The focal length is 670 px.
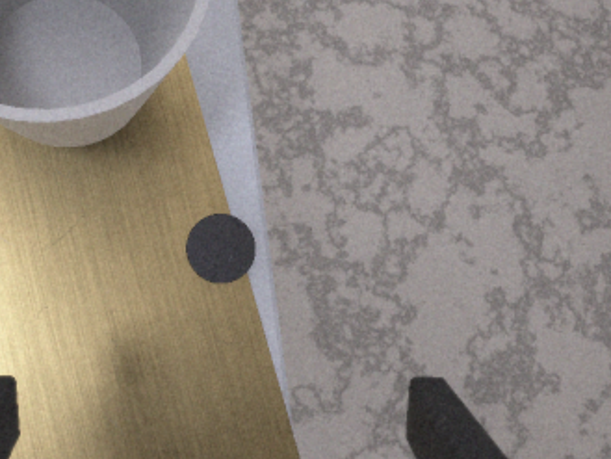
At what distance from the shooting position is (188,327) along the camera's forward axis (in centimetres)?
22.0

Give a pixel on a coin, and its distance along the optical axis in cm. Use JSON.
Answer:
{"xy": [220, 248], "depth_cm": 22.4}

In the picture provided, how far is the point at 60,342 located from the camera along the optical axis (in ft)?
0.684

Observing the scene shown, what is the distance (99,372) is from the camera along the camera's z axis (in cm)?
21.1

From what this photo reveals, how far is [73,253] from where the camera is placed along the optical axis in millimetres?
213

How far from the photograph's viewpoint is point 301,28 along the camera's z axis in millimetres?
971

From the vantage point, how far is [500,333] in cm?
99.8

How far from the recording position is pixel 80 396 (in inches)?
8.21

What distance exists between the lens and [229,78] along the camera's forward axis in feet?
0.776
